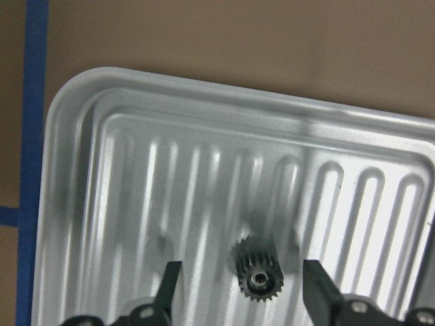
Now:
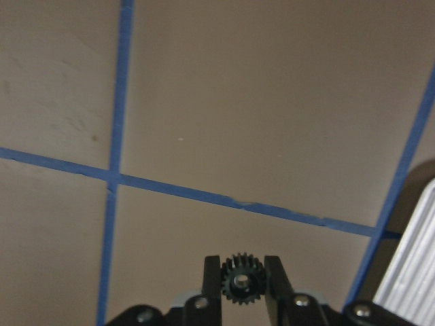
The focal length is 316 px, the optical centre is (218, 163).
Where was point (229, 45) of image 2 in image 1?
out of view
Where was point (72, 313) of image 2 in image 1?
out of view
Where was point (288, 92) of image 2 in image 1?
out of view
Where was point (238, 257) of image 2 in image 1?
on the gripper
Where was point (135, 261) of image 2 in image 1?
out of view
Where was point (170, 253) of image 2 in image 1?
out of view
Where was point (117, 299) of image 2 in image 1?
out of view
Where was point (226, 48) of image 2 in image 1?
out of view
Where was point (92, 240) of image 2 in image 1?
out of view
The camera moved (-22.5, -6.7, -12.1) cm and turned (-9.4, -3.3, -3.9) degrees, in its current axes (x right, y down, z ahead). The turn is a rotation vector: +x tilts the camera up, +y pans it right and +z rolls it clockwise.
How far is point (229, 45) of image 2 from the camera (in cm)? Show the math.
Same point in image 1: out of view, so can't triangulate
Estimated depth ≈ 24.1 cm
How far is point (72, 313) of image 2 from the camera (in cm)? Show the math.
Same point in image 1: out of view, so can't triangulate
Estimated depth ≈ 33.4 cm
